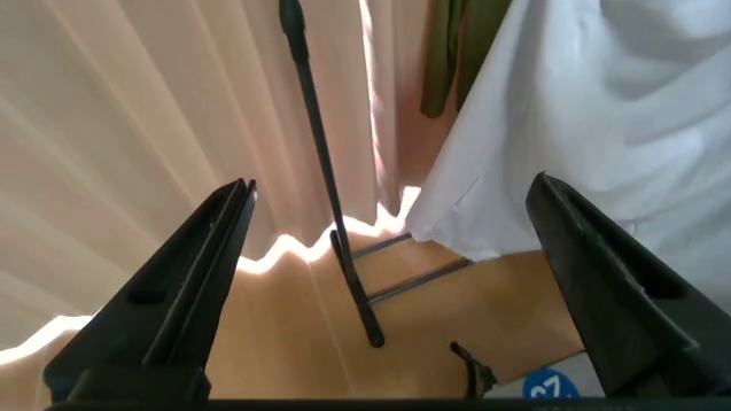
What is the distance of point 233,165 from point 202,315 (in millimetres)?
832

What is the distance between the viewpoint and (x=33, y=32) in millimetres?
559

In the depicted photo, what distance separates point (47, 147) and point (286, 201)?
52.9cm

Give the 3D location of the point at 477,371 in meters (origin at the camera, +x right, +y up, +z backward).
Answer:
(0.277, -0.411, -0.923)

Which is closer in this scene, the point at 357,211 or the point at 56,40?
the point at 56,40

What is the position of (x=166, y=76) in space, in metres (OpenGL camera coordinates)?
(-0.353, 0.229, -0.657)

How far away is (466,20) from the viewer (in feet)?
2.282

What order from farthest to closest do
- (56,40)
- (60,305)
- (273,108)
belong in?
(60,305) > (273,108) > (56,40)

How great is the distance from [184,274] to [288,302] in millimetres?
1052

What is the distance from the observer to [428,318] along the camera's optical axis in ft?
3.422

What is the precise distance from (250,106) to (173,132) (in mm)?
164

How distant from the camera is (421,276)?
110.8 centimetres

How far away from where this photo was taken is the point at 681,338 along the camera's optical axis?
0.281 feet

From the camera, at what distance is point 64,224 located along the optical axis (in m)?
0.830

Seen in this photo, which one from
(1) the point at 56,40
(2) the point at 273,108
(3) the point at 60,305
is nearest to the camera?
(1) the point at 56,40

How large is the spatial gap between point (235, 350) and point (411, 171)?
717 millimetres

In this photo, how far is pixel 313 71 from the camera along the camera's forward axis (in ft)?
2.586

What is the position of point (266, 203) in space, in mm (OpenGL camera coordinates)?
(-286, 5, -1078)

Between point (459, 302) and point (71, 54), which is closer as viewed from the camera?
point (71, 54)

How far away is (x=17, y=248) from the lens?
2.706 ft

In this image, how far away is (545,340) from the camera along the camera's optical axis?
0.965m

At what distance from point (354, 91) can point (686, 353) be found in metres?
0.798

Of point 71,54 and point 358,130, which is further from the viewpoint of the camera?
point 358,130
